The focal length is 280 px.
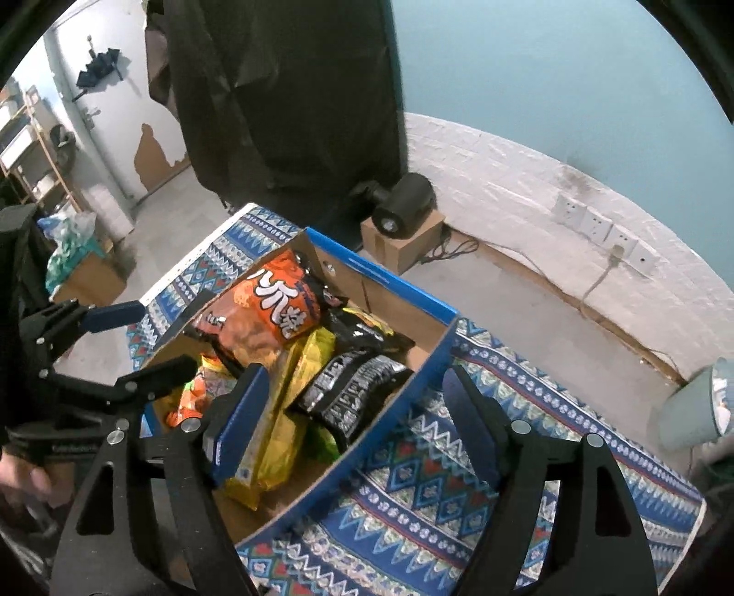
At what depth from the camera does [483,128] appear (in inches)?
23.51

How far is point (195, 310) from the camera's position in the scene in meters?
0.450

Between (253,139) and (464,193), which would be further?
(464,193)

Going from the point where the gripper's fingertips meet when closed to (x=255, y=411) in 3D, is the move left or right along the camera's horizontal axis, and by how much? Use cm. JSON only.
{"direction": "left", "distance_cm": 3.9}

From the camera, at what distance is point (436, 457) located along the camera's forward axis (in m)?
0.254

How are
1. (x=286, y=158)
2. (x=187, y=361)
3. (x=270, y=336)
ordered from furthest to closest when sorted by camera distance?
1. (x=286, y=158)
2. (x=270, y=336)
3. (x=187, y=361)

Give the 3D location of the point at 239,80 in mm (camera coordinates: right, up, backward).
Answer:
(-222, 415, -390)

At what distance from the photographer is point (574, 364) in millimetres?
622

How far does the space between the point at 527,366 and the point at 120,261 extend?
1.979m

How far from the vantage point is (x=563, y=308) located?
0.721 metres

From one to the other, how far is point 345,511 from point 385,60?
91.7cm

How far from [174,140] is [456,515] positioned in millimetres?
2694

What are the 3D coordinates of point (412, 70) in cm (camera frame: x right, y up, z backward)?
(16.0, 63.3, -59.5)

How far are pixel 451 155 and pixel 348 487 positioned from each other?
33.15 inches

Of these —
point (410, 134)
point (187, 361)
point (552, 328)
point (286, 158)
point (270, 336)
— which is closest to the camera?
point (187, 361)

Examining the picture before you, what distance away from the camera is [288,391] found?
0.274 m

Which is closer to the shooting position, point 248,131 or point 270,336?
point 270,336

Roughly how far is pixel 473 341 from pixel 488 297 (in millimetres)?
541

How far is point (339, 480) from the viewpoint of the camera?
246mm

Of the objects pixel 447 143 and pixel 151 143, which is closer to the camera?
pixel 447 143

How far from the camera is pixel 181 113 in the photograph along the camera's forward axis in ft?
1.571

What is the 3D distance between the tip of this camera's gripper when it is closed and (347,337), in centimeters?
15.8

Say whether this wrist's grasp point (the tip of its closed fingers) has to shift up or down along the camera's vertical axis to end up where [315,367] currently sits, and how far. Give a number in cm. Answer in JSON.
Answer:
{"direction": "down", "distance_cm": 4.0}

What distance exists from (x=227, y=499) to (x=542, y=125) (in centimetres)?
89.4

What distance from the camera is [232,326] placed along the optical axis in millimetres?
254

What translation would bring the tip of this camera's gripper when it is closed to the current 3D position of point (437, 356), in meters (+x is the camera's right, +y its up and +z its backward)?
(0.075, -0.020, -0.123)

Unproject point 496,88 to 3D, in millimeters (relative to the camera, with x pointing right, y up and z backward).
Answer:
(342, 503, -483)
